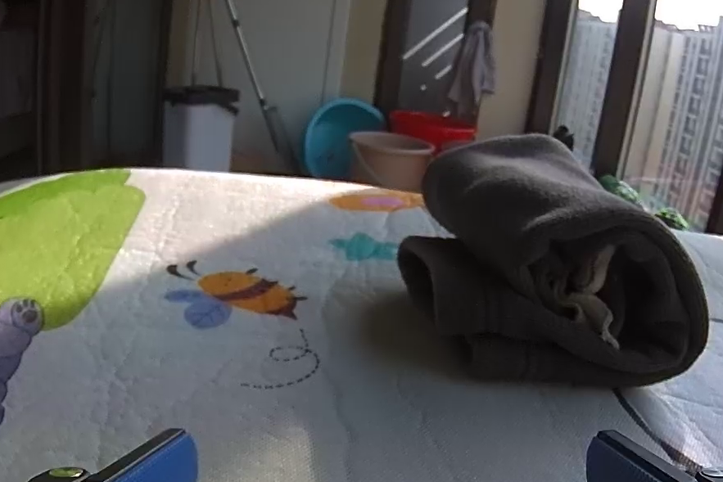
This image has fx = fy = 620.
**Question:** Not the length, the width: how wide is the cloth located at (558, 279), in inches?
**Answer:** 3.9 inches.

**Question:** Longest side of the cloth located at (558, 279) — how long, in inches?
**Answer:** 6.1 inches.

**Question:** At what distance from the camera does the cloth located at (558, 279) appear, in inches?
**Answer:** 10.3 inches.

